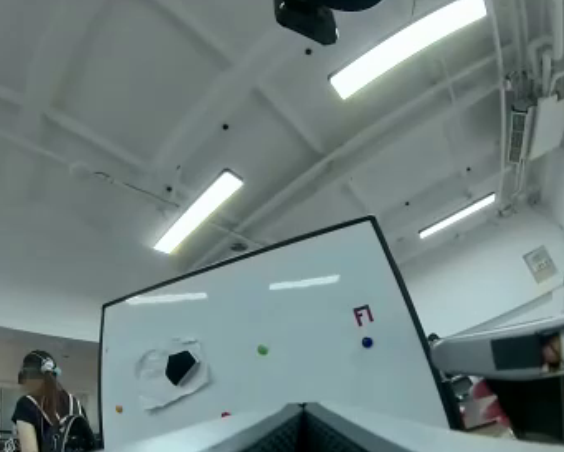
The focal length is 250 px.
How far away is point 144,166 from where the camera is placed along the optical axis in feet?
8.827

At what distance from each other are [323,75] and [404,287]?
230.2cm

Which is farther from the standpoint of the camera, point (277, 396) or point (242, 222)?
point (242, 222)

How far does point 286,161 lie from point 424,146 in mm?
1759

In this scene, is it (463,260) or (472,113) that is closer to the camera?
(472,113)

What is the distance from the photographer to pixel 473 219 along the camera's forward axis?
3.983 m

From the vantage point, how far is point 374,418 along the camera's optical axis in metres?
0.076

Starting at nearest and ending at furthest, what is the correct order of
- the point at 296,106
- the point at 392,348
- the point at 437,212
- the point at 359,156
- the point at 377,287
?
the point at 392,348 < the point at 377,287 < the point at 296,106 < the point at 359,156 < the point at 437,212

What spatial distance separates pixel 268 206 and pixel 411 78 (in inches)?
85.79

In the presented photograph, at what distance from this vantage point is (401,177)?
3.293 m

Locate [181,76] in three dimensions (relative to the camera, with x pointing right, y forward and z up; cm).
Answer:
(-92.4, 214.6, 140.2)

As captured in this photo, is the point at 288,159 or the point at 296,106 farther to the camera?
the point at 288,159

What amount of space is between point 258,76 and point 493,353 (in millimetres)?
2575

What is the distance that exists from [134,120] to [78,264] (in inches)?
80.88

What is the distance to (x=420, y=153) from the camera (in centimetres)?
301.1

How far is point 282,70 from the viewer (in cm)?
221.9

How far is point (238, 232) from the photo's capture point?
3463 millimetres

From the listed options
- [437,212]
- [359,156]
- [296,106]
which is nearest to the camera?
[296,106]

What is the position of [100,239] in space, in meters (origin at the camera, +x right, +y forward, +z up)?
(-2.651, 3.227, -0.105)

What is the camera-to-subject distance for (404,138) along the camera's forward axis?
257.1cm

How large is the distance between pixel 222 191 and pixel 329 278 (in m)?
1.547

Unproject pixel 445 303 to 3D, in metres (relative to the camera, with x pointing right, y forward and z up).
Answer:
(2.996, 3.866, -1.329)

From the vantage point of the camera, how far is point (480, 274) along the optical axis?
3.748 m
